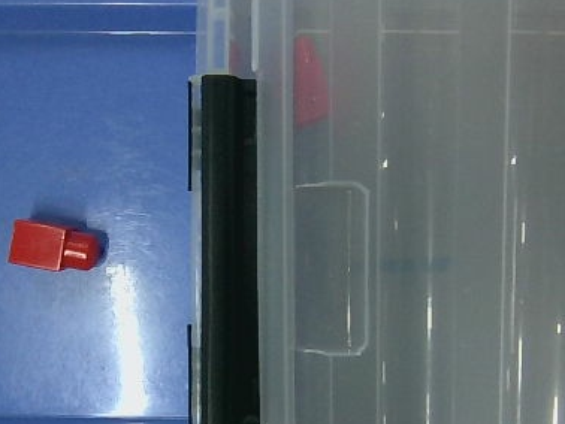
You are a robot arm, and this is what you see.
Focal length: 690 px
depth from camera for the point at (236, 112)
[millimeters] Roughly is fine.
335 mm.
What's the z-distance of the point at (59, 347) from the camera? [millimeters] Roughly is fine.
507 mm.
Tell me if the point at (172, 402) is beyond 300 mm from the camera. Answer yes or no.
Yes.
What distance is the point at (105, 124) from the camera at? [millimeters] Roughly is fine.
505 mm.
The point at (59, 347) to the point at (88, 388), how far? [millimeters] Roughly is fine.
39 mm.
